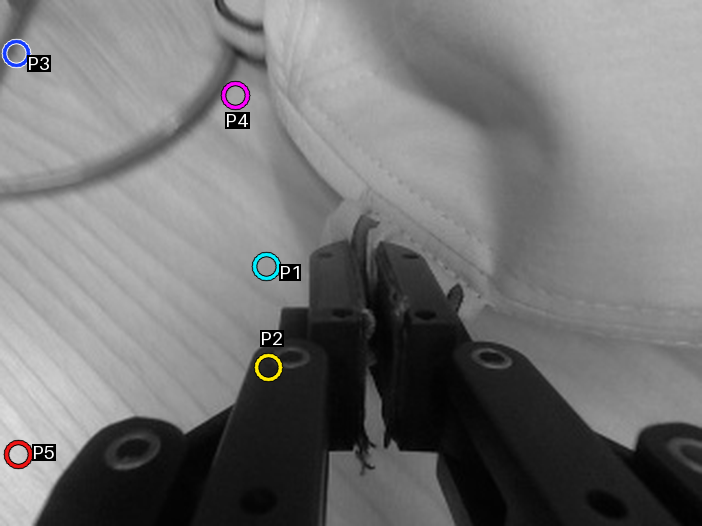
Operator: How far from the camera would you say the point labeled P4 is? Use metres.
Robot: 0.17
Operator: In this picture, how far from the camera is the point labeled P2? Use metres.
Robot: 0.07
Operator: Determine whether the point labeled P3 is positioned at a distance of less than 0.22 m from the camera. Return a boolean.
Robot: True
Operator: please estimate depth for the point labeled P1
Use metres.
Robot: 0.15
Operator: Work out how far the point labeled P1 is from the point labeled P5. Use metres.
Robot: 0.08
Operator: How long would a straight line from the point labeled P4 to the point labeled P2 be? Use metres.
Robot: 0.13
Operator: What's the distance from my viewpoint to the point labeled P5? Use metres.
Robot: 0.12
